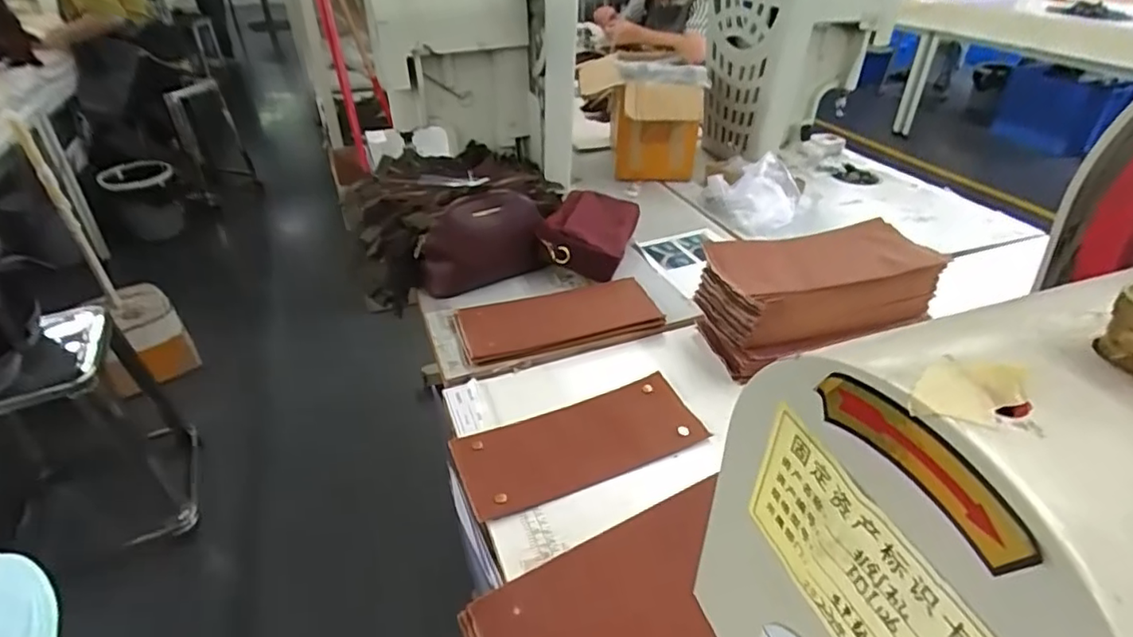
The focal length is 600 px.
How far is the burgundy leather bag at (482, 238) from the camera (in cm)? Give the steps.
Edge pixels: (420, 258), (543, 218)
Real span ≈ 18.7 cm
Span in pixels = √((543 − 420)² + (258 − 218)²) = 129 px
Distance = focal length × real span / span in pixels = 600 × 18.7 / 129 = 87.0 cm
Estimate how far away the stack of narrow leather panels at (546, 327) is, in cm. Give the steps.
Edge pixels: (461, 340), (654, 302)
Real span ≈ 26.2 cm
Span in pixels = √((654 − 461)² + (340 − 302)²) = 197 px
Distance = focal length × real span / span in pixels = 600 × 26.2 / 197 = 79.8 cm
